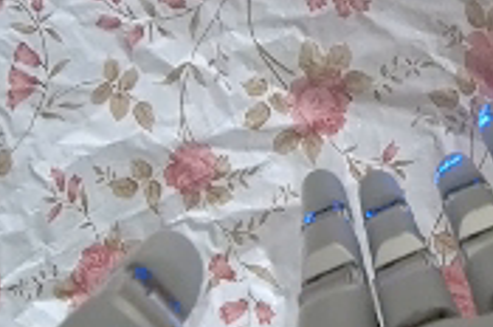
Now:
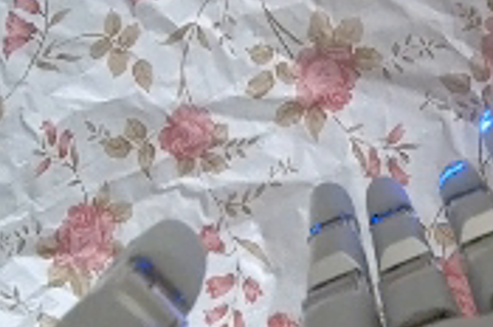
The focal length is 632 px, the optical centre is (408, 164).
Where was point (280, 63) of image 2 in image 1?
[274, 94]
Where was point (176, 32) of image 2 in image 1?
[172, 72]
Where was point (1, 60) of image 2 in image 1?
[6, 113]
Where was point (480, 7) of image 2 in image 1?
[461, 23]
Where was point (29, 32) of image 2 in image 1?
[31, 84]
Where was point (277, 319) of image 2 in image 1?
out of view
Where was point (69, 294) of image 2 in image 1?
out of view
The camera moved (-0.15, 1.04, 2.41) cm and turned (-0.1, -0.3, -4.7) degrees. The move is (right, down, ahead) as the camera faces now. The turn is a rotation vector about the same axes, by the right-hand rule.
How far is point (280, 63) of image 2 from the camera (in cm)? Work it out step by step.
Match in image 1: (274, 94)
Lens distortion: small, but non-square pixels can throw off triangulation
Depth by eye ≈ 51.8 cm
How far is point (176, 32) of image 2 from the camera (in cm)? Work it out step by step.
Match in image 1: (172, 72)
Lens distortion: small, but non-square pixels can throw off triangulation
Depth by eye ≈ 52.9 cm
